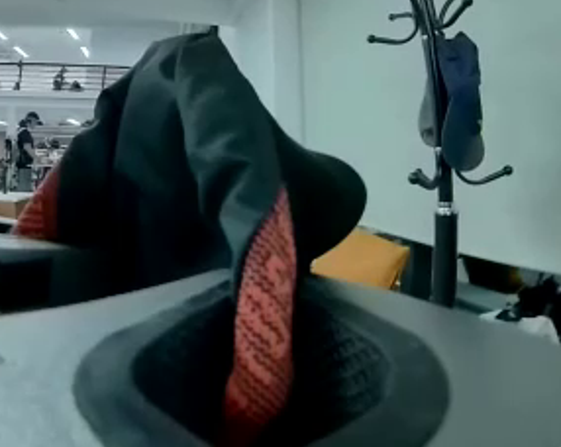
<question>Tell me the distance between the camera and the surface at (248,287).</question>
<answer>From the lens, the surface at (248,287) is about 9 centimeters away.</answer>
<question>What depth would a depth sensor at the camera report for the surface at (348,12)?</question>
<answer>From the viewpoint of this photo, the surface at (348,12) is 132 centimeters away.</answer>
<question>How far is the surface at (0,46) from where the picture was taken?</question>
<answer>The surface at (0,46) has a depth from the camera of 288 centimeters.</answer>
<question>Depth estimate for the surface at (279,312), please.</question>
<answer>From where the picture was taken, the surface at (279,312) is about 9 centimeters away.</answer>
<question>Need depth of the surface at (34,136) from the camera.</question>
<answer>From the lens, the surface at (34,136) is about 345 centimeters away.</answer>
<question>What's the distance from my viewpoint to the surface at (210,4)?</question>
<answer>Seen from the camera, the surface at (210,4) lies at a depth of 251 centimeters.</answer>
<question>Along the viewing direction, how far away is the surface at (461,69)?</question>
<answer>The surface at (461,69) appears at a camera distance of 45 centimeters.</answer>
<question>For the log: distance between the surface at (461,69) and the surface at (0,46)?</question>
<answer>Straight-line distance, the surface at (461,69) to the surface at (0,46): 566 centimeters.</answer>
